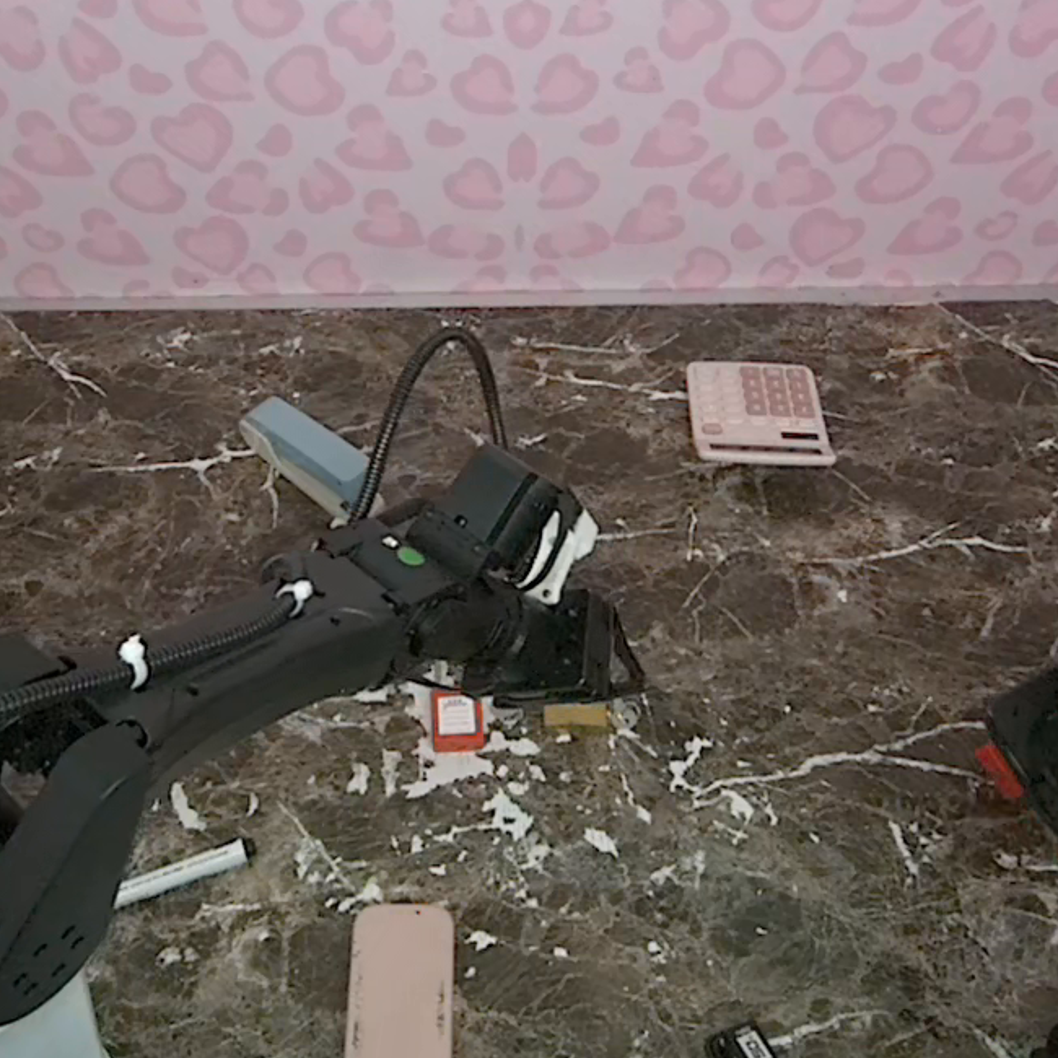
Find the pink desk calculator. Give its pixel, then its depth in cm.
(743, 412), 111.4 cm
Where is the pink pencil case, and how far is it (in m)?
(399, 951), 0.818 m
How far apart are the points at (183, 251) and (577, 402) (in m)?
0.42
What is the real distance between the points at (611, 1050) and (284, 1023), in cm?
21.6
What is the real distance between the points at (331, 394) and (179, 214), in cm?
23.3
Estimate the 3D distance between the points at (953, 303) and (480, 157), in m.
0.51
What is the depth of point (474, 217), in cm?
118.6
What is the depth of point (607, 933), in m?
0.84
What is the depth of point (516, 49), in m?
1.06
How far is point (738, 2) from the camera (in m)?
1.03
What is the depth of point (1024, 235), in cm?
121.7
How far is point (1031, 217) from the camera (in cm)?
119.5
